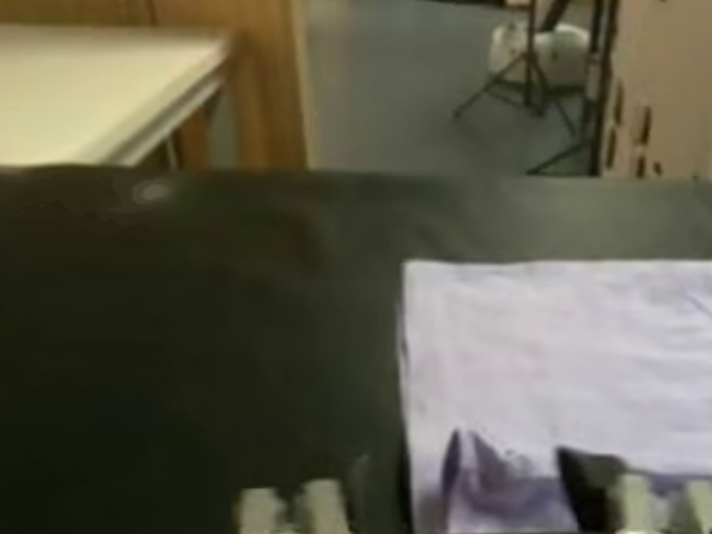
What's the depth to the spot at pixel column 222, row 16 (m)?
1.118 m.
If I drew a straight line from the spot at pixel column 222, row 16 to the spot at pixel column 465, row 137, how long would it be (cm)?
208.7 cm.
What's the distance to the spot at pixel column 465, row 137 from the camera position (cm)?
308.4 cm.
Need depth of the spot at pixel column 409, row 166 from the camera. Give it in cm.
282.4 cm.
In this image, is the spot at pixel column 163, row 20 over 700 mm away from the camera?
Yes.
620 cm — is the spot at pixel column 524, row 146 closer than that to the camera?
Yes.
